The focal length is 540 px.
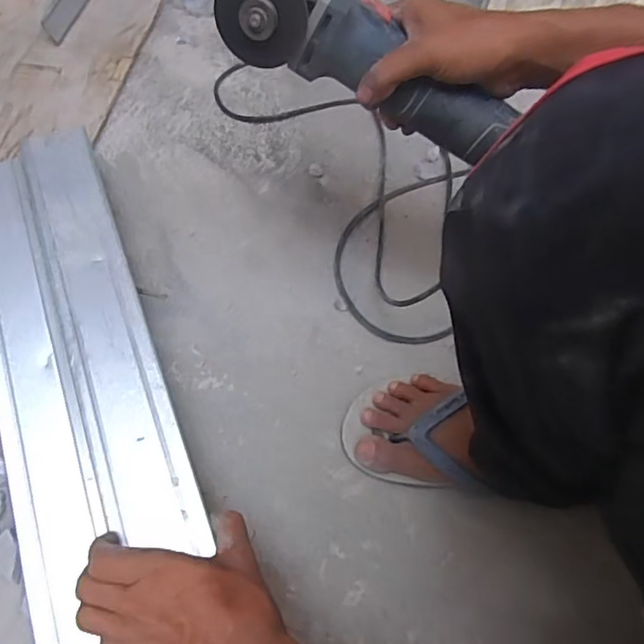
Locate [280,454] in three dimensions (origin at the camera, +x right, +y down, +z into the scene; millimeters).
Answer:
(-45, 133, 558)

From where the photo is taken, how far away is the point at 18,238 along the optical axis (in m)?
0.548

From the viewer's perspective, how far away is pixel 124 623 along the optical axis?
1.168 feet

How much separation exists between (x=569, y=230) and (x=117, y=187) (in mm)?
592

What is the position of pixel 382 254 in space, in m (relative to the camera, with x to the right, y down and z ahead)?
(0.068, -0.081, 0.651)

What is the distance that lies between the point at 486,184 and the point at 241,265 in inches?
17.67

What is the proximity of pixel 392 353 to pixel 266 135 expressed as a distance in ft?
1.106

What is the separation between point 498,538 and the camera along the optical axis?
544mm

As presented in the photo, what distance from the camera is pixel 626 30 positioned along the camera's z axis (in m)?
0.375

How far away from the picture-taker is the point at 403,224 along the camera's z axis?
676mm

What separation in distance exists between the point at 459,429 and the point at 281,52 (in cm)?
37.2

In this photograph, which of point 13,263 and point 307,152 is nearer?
point 13,263

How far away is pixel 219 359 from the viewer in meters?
0.585

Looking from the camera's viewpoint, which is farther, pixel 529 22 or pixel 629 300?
pixel 529 22

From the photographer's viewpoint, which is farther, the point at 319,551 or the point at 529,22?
the point at 319,551

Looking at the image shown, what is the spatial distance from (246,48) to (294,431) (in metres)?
0.363

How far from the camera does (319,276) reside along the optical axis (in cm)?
63.4

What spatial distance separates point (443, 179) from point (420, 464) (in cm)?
36.9

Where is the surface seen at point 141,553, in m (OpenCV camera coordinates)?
(-0.124, 0.156, 0.366)

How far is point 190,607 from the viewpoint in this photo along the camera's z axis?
35.1cm

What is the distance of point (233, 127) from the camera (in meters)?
0.713

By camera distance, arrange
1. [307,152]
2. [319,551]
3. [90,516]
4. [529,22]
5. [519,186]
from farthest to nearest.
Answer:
[307,152]
[319,551]
[90,516]
[529,22]
[519,186]

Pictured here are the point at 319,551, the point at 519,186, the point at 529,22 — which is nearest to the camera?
the point at 519,186
